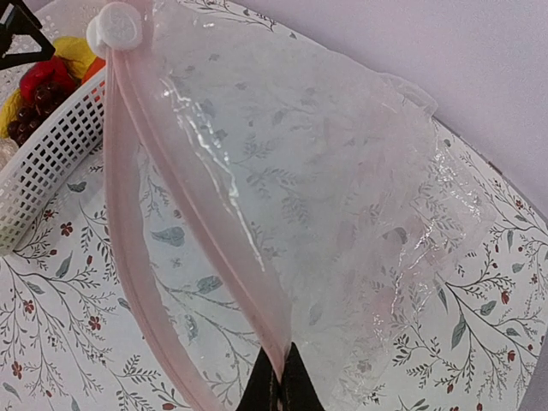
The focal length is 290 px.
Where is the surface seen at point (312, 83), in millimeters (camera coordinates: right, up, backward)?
(49, 159, -362)

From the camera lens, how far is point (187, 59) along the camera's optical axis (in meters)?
0.361

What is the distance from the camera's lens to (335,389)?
22.0 cm

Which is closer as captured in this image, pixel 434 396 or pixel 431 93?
pixel 434 396

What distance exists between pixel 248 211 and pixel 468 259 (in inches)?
9.99

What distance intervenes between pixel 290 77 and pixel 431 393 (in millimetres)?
407

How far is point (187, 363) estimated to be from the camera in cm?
21.9

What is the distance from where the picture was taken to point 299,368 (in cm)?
7.4

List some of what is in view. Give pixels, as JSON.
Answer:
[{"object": "white slider", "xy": [114, 27]}, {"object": "clear zip-top bag", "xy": [342, 196]}]

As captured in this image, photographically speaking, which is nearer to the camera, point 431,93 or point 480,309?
point 480,309

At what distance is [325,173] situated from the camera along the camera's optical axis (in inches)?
12.06

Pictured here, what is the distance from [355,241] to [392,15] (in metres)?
0.296

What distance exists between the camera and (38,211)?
25.2cm

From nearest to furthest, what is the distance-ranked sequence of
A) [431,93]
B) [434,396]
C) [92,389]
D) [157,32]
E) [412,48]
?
1. [92,389]
2. [434,396]
3. [412,48]
4. [431,93]
5. [157,32]

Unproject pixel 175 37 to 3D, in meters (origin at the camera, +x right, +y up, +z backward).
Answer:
(-0.154, 0.256, -0.381)

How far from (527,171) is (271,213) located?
1.262 feet

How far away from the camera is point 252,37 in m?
0.395

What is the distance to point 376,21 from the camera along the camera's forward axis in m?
0.331
